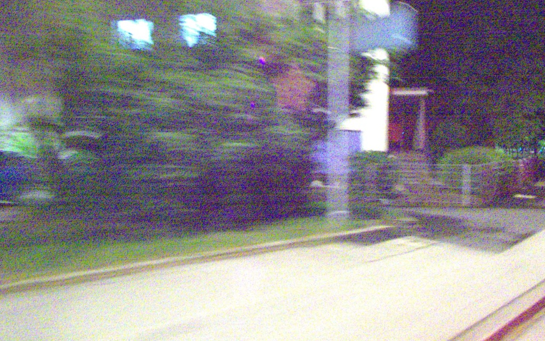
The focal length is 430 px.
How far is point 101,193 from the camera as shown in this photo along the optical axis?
624cm

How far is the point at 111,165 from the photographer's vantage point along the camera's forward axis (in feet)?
23.4

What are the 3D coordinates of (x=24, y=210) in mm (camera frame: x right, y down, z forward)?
(-4302, 667, 7200)

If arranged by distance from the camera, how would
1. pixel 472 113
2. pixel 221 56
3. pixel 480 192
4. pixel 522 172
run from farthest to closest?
pixel 472 113 → pixel 522 172 → pixel 480 192 → pixel 221 56

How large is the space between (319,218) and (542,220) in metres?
4.79

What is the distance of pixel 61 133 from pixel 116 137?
0.82 meters

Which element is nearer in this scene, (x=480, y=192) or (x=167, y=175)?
(x=167, y=175)

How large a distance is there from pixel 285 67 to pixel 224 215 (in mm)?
2767

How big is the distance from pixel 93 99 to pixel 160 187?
1.56 metres

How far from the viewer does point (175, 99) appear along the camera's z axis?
20.8ft

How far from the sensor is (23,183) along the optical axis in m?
7.24

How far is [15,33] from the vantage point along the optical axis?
6203mm

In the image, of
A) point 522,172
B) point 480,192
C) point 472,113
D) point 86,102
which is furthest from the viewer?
point 472,113

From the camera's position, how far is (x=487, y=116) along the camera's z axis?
25322mm

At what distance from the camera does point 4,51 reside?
7.07m

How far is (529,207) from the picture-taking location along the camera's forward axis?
37.1 ft

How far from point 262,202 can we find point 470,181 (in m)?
8.65

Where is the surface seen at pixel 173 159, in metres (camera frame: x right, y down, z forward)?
(-1.48, -0.16, 6.31)

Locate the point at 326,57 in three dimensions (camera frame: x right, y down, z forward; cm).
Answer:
(108, -218, 867)

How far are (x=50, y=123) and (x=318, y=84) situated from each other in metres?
4.60

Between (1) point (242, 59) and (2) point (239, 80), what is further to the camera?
(1) point (242, 59)

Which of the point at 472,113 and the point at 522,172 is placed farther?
the point at 472,113

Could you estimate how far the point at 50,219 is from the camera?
7018mm
